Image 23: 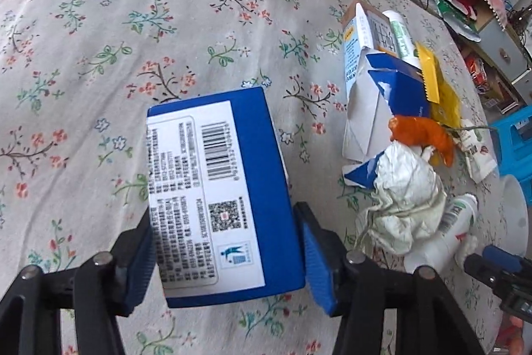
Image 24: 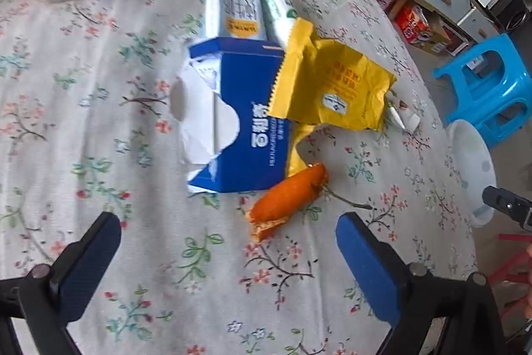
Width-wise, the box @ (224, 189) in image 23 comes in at 0.06 meters.
